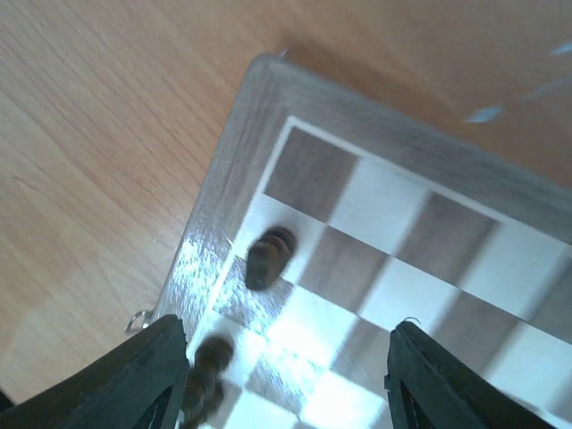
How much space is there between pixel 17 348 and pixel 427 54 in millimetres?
286

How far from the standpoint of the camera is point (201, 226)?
156 millimetres

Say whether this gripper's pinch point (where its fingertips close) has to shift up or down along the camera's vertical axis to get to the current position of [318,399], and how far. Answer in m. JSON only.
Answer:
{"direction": "down", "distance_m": 0.053}

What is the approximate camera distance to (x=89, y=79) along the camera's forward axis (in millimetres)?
177

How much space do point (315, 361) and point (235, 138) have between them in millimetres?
105

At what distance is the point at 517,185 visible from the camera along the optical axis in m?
0.13

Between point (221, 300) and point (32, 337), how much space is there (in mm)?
144

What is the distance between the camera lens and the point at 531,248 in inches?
5.24

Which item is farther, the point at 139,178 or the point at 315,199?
the point at 139,178

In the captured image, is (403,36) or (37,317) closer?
(403,36)

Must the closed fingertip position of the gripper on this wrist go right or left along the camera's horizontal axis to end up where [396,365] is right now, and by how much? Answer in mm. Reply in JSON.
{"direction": "right", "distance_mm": 28}

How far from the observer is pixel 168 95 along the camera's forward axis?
172mm

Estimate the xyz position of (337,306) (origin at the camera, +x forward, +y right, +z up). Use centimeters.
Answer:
(15.2, 2.2, -4.0)

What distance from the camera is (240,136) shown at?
14.5 cm

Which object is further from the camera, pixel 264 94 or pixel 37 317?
pixel 37 317

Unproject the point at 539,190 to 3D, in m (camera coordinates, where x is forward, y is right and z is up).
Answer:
(0.129, 0.094, 0.009)

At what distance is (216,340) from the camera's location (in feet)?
0.54

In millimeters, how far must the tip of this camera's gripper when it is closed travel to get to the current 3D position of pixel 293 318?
63

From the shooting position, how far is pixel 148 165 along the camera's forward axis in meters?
0.18

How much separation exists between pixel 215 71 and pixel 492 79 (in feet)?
0.40

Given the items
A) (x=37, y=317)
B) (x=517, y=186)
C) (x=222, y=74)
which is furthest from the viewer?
(x=37, y=317)

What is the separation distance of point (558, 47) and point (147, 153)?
189 millimetres

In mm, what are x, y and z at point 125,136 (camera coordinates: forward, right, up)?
(180, -83, 40)

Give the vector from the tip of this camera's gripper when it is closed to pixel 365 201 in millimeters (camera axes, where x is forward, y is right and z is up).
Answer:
(46, 31, 39)

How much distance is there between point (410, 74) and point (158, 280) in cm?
16.4

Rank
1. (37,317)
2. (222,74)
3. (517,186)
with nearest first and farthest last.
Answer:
(517,186) < (222,74) < (37,317)

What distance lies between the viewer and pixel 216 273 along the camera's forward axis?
159 mm
